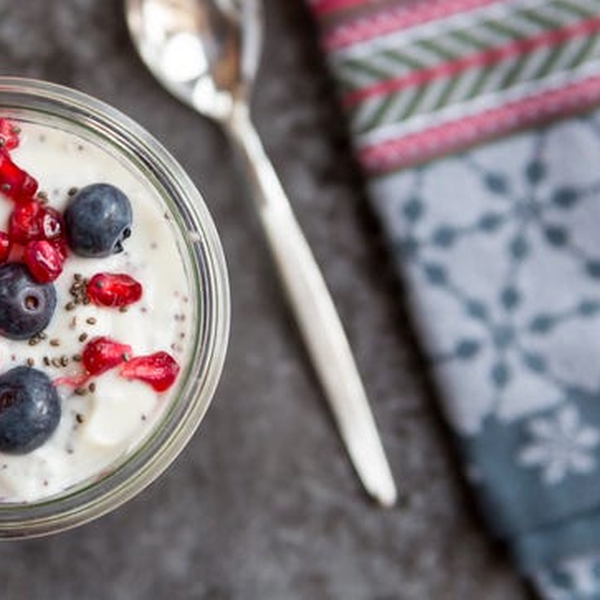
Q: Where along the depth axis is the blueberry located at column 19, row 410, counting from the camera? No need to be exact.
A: Around 29 cm
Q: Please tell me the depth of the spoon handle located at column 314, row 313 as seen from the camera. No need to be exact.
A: Around 35 cm
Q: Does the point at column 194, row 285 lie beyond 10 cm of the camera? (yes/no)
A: Yes
